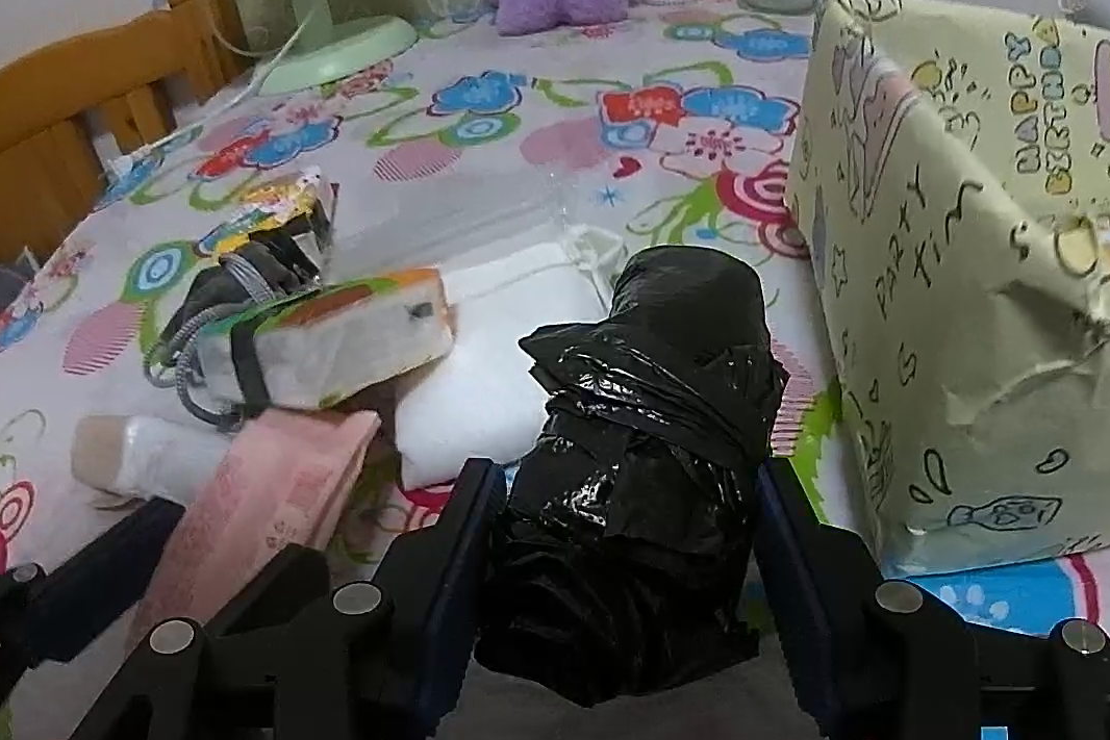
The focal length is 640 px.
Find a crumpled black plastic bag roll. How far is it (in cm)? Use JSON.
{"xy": [648, 434], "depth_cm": 10.7}
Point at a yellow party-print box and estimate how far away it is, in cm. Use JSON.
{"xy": [1101, 268], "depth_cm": 7.1}
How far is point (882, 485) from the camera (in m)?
0.13
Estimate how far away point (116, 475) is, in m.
0.17
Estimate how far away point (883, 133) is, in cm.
12.8
